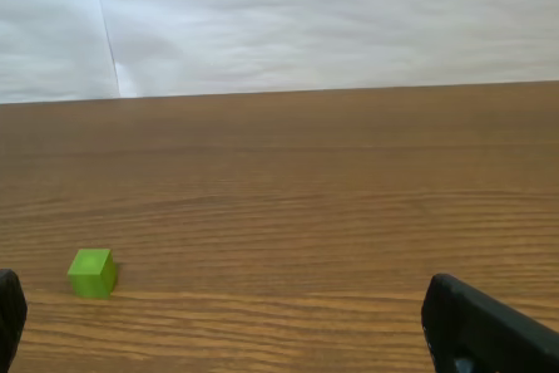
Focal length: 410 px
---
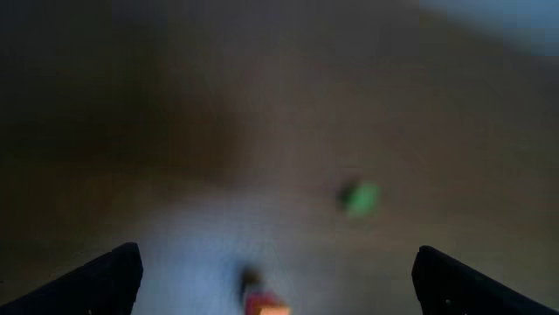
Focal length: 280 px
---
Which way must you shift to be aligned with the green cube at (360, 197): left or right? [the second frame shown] To bring the tool in line with the green cube at (360, 197), nudge it right.
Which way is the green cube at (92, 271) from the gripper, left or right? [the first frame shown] Compared with the jaws, the green cube at (92, 271) is off to the left.
